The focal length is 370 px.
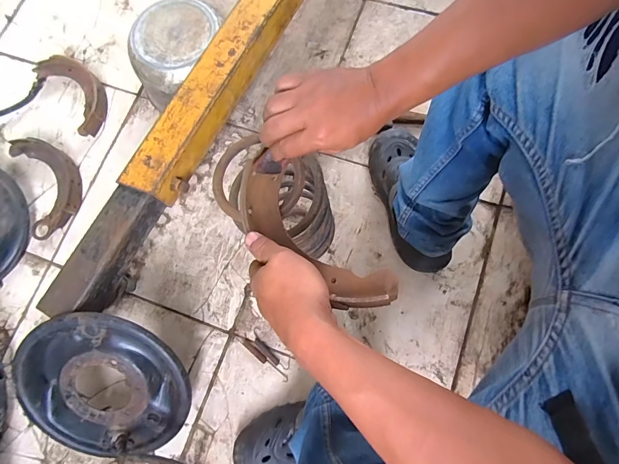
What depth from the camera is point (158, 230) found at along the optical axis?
73.8cm

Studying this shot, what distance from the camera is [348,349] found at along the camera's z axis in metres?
0.272

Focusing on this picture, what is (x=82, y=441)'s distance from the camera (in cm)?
61.1

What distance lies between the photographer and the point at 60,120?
2.655 ft

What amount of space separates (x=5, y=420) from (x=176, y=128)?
618 mm

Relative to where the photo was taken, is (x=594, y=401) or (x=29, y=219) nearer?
(x=594, y=401)

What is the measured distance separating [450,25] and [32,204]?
84.3 centimetres

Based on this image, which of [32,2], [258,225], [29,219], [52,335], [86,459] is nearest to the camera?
[258,225]

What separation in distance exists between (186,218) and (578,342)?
2.145 feet

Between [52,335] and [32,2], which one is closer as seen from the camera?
[52,335]

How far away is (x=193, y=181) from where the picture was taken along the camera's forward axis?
0.759 meters

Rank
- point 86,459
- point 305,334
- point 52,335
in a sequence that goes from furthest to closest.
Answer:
1. point 86,459
2. point 52,335
3. point 305,334

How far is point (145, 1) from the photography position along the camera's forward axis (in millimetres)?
870

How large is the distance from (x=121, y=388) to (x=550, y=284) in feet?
2.319

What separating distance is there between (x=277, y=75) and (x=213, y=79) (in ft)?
0.795

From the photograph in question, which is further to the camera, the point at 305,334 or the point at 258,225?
the point at 258,225

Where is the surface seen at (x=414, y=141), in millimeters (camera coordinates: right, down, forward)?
(202, -175, 706)

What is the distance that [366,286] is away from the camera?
1.128ft

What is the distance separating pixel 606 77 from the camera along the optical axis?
310mm

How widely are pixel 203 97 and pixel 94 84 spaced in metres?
0.340

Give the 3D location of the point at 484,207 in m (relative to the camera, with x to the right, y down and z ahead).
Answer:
(0.341, -0.049, 0.715)

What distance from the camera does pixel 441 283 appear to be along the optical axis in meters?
0.690

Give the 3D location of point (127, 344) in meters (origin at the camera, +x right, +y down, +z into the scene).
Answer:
(-0.280, 0.173, 0.562)
